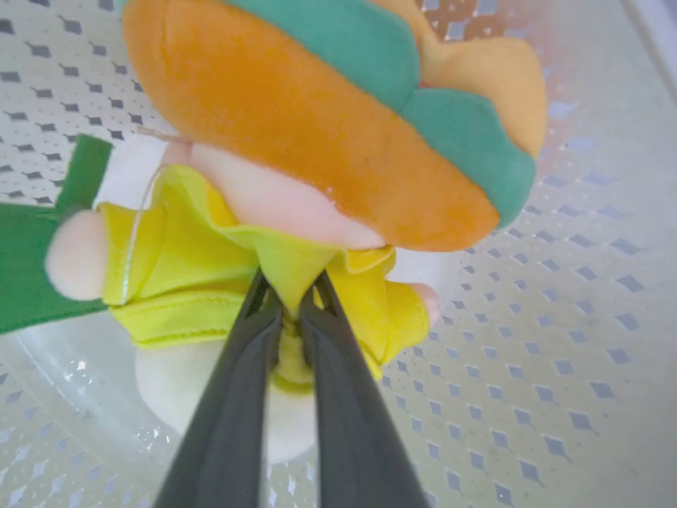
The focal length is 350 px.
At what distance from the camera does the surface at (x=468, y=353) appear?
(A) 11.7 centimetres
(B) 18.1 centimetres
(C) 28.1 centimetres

B

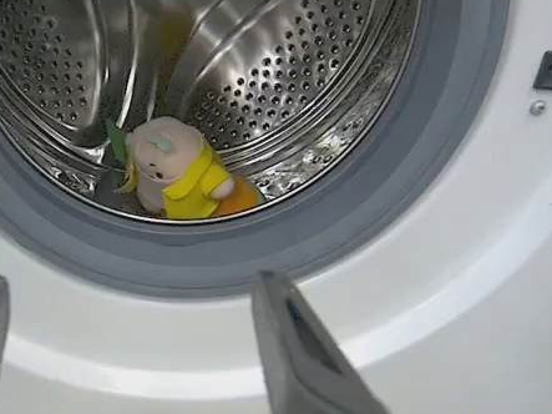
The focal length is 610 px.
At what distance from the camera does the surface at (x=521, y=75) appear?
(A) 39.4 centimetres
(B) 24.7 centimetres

A

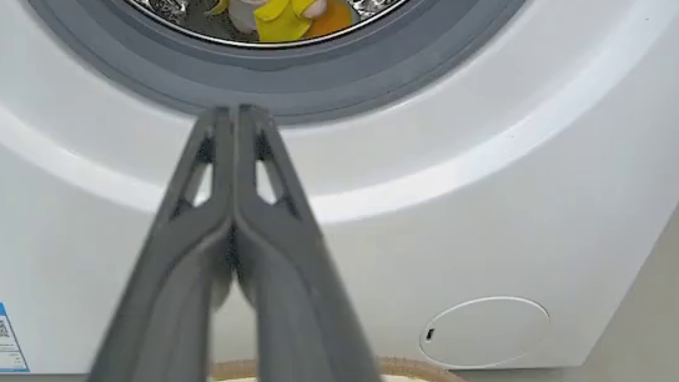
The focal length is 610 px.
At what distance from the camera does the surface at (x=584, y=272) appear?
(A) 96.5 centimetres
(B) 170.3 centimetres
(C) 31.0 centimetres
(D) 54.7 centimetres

D

